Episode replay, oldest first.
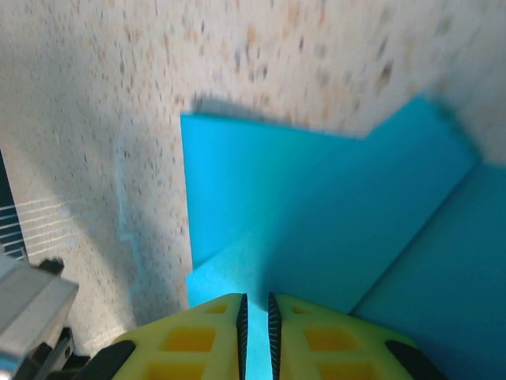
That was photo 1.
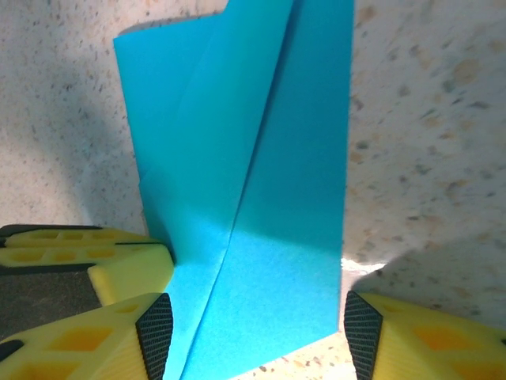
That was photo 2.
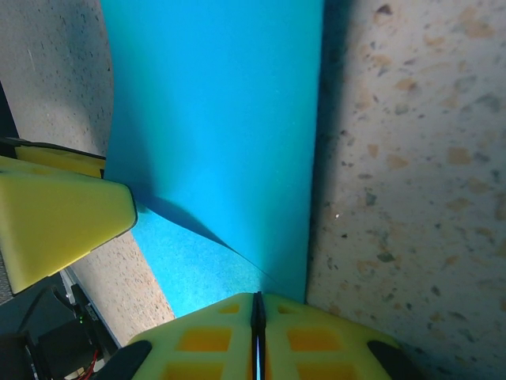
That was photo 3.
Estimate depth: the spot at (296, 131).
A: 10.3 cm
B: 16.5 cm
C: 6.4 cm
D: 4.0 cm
C: 6.4 cm

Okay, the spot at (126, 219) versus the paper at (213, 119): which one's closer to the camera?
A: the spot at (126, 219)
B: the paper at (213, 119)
B: the paper at (213, 119)

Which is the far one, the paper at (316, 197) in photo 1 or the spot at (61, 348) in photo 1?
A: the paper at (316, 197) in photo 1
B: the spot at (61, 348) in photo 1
B: the spot at (61, 348) in photo 1

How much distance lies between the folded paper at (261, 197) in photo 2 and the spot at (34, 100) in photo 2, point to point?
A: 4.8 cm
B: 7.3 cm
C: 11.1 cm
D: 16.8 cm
D: 16.8 cm

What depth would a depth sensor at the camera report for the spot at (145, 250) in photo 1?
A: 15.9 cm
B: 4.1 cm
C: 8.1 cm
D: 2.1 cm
A: 15.9 cm

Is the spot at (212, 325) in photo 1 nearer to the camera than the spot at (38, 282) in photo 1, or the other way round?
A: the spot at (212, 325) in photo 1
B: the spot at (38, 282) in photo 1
A: the spot at (212, 325) in photo 1

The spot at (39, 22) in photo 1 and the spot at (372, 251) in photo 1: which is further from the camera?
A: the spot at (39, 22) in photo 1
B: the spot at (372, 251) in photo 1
A: the spot at (39, 22) in photo 1

